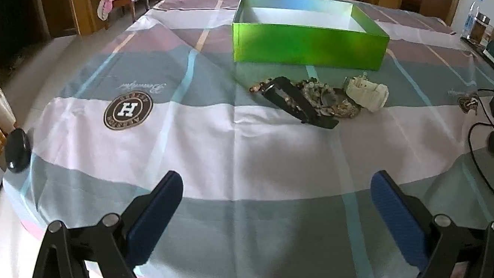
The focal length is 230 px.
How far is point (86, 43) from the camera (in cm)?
209.0
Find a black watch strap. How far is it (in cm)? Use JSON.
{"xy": [300, 107], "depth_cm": 28.2}
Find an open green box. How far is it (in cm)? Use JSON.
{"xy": [309, 47], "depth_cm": 37.3}
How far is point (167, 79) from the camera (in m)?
0.337
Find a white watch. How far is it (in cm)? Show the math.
Location: (367, 94)
Endpoints: (357, 105), (371, 81)
Apparent span = √((371 − 357)² + (105 − 81)²) = 28 px
Actual span ≈ 3.8 cm
Distance = focal length × actual span ÷ apparent span = 230 × 3.8 ÷ 28 = 31.2 cm
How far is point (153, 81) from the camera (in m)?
0.332
